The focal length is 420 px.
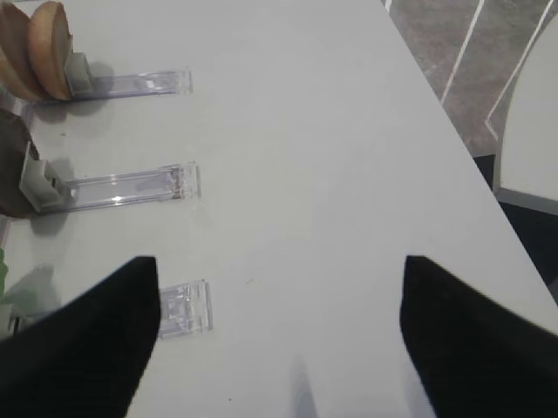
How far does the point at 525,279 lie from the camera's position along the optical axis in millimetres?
335

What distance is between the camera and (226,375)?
0.28 meters

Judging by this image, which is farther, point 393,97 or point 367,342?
point 393,97

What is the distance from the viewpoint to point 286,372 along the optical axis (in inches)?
11.08

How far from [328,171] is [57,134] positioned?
25.5cm

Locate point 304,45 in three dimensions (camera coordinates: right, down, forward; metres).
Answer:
(0.028, -0.181, 0.513)

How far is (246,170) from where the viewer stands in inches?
15.26

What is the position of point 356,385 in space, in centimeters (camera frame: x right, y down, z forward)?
(4.9, 12.5, 28.2)

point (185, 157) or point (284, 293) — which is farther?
point (185, 157)

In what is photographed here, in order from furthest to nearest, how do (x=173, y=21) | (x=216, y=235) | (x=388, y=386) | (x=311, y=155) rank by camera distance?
(x=173, y=21) → (x=311, y=155) → (x=216, y=235) → (x=388, y=386)

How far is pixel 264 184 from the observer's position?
14.89 inches

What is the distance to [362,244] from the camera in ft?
1.13

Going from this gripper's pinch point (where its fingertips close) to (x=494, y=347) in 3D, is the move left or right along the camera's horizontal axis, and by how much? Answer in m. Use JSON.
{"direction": "right", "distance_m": 0.038}

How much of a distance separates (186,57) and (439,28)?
1743 mm

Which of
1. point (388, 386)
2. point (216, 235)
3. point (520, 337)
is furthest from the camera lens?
point (216, 235)

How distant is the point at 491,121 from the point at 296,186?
4.791ft

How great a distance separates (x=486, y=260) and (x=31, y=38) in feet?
1.36

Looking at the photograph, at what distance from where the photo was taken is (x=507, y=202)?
1.288 ft

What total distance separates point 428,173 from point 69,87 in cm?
34.5

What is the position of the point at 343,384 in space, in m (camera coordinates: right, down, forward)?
(0.040, 0.124, 0.281)

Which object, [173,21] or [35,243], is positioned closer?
[35,243]

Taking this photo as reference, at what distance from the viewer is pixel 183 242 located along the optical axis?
0.33 m

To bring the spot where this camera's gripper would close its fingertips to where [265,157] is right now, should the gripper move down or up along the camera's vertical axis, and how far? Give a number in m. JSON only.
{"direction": "up", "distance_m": 0.062}

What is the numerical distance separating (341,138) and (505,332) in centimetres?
35.5

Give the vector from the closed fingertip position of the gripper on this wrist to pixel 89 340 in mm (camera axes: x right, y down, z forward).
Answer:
(-36, 2, -42)

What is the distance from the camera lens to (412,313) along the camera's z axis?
0.369 feet

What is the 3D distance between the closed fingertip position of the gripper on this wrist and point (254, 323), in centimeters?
18.5
